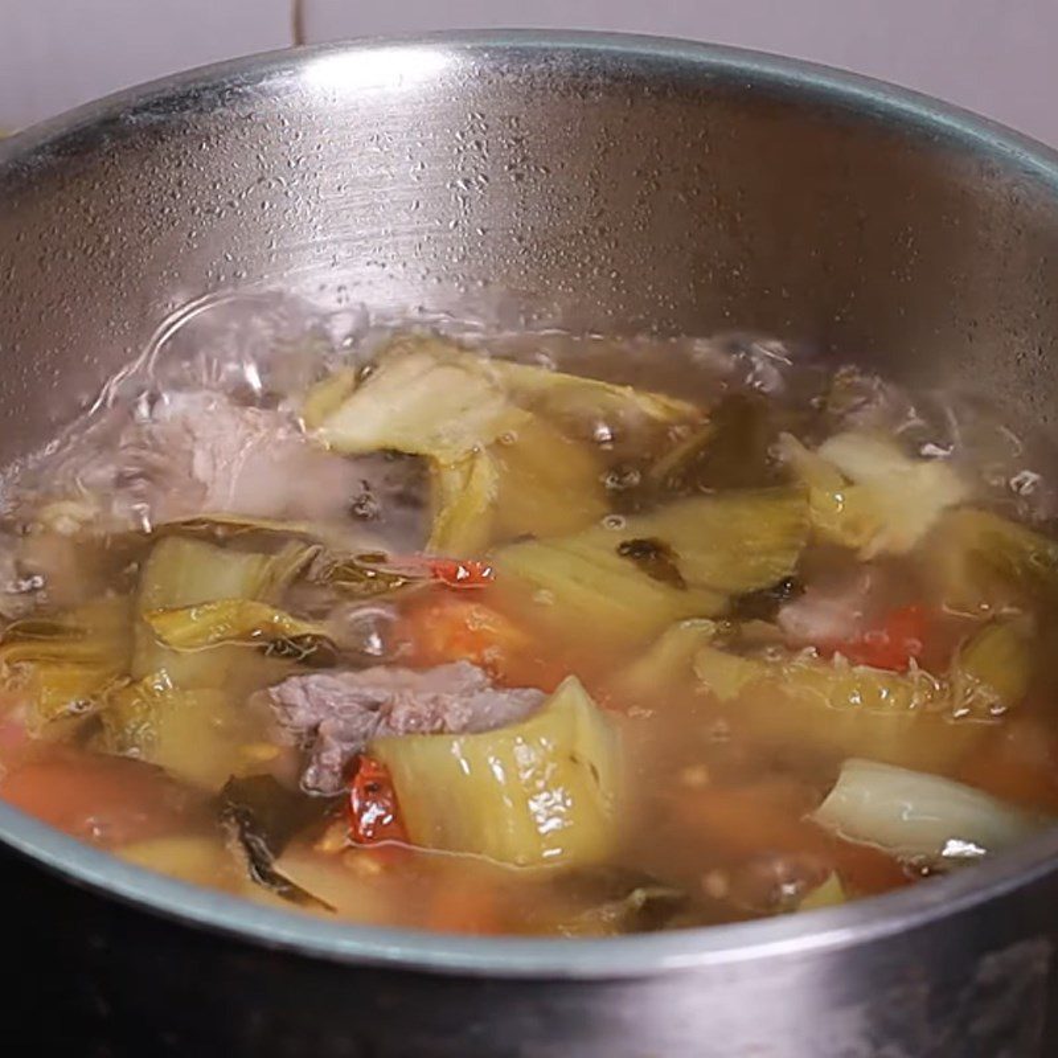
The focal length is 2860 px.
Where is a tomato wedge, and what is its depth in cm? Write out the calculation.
Location: (890, 640)
Opposite edges: (849, 660), (927, 623)
Size in the image = √((927 - 849)² + (660 - 623)²) = 86 px
True size ≈ 1.7 cm
Depth = focal length × true size / size in the image = 2860 × 1.7 / 86 = 56.5 cm
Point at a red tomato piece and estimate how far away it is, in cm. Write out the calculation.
Location: (373, 804)
Opposite edges: (363, 754), (380, 840)
Size in the image = √((380 - 363)² + (840 - 754)²) = 88 px
True size ≈ 1.6 cm
Depth = focal length × true size / size in the image = 2860 × 1.6 / 88 = 52.0 cm
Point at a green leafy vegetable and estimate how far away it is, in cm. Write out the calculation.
Location: (694, 552)
Opposite edges: (501, 578), (806, 528)
Size in the image = √((806 - 501)² + (578 - 528)²) = 309 px
True size ≈ 6.3 cm
Depth = focal length × true size / size in the image = 2860 × 6.3 / 309 = 58.3 cm
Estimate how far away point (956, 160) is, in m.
0.598
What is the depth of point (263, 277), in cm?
65.2
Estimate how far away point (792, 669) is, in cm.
55.2
